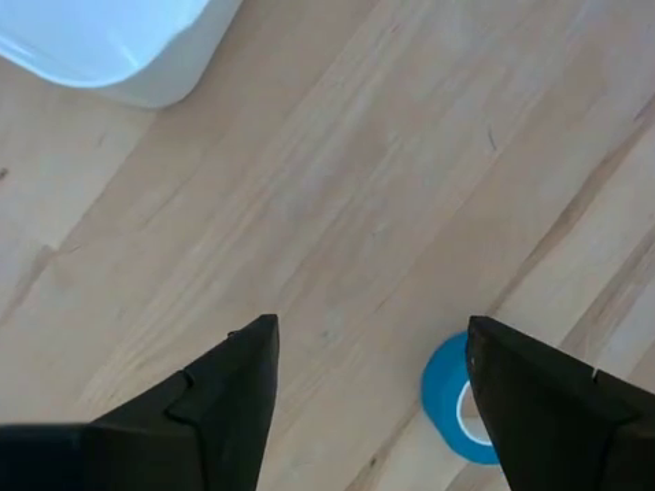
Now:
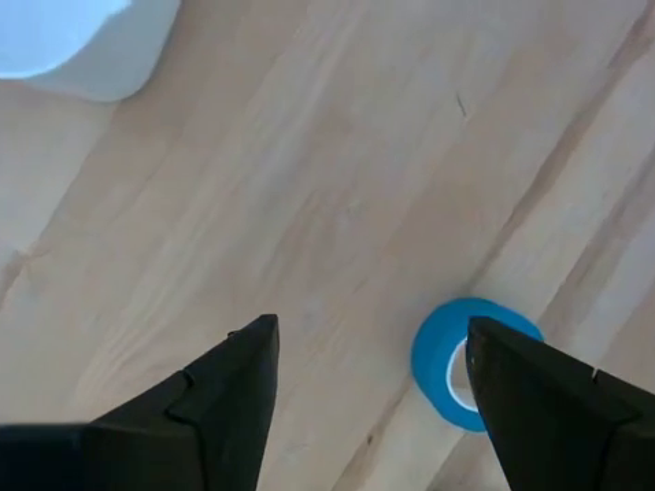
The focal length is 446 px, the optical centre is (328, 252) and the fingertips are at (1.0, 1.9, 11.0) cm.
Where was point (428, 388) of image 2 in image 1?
[436, 416]
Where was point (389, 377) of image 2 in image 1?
[399, 400]
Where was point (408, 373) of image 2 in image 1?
[418, 398]
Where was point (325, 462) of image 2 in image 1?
[327, 480]
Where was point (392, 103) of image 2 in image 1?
[427, 131]
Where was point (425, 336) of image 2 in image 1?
[438, 362]
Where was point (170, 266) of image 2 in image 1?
[195, 271]
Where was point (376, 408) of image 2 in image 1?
[383, 430]
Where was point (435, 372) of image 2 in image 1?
[445, 400]
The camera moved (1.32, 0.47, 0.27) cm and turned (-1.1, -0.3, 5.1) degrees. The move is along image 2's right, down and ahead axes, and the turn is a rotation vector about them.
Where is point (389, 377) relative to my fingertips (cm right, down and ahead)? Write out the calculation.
Match in image 1: (399, 400)
Lens distortion: small
Corrected for the turn = (399, 400) rotated by (1.1, 0.3, -5.1) degrees = (413, 384)
Disparity in x = 413 - 389 = 24 px
Pixels from centre = 413 - 328 = 85 px
Depth = (focal length * move right - pixels from centre * move ahead) / disparity = (446 * 1.32 - 85 * 0.27) / 24 = (588.72 - 22.95) / 24 = 565.77 / 24 = 23.6 cm
Right of the camera = (x - centre x) * depth / focal length = (389 - 328) * 23.6 / 446 = 3.2 cm
Down from the camera = (y - centre y) * depth / focal length = (377 - 252) * 23.6 / 446 = 6.6 cm
Offset = (right, down, depth) - fingertips = (3.2, 6.6, 23.6) - (1.0, 1.9, 11.0) = (2.2, 4.7, 12.6) cm
If I closed now, would that point be between the fingertips? no
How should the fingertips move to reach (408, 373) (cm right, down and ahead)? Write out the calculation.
Match in image 1: (418, 398)
Lens distortion: small
Corrected for the turn = (418, 398) rotated by (1.1, 0.3, -5.1) degrees = (432, 380)
Disparity in x = 432 - 408 = 24 px
Pixels from centre = 432 - 328 = 104 px
Depth = (focal length * move right - pixels from centre * move ahead) / disparity = (446 * 1.32 - 104 * 0.27) / 24 = (588.72 - 28.08) / 24 = 560.64 / 24 = 23.4 cm
Right of the camera = (x - centre x) * depth / focal length = (408 - 328) * 23.4 / 446 = 4.2 cm
Down from the camera = (y - centre y) * depth / focal length = (373 - 252) * 23.4 / 446 = 6.3 cm
Offset = (right, down, depth) - fingertips = (4.2, 6.3, 23.4) - (1.0, 1.9, 11.0) = (3.2, 4.4, 12.4) cm
If I closed now, would that point be between the fingertips? no
